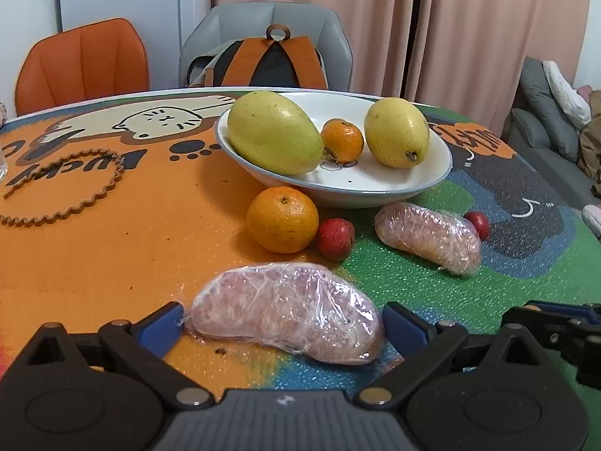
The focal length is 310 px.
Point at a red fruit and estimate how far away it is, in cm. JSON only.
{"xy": [335, 238], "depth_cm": 18.2}
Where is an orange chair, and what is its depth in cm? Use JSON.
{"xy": [82, 64], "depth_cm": 78.1}
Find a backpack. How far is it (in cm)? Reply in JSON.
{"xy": [275, 60], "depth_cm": 68.8}
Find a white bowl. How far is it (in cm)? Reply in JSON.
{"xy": [413, 190], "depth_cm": 18.9}
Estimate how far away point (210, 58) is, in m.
0.72
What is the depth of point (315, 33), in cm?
72.6
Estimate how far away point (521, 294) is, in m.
0.17
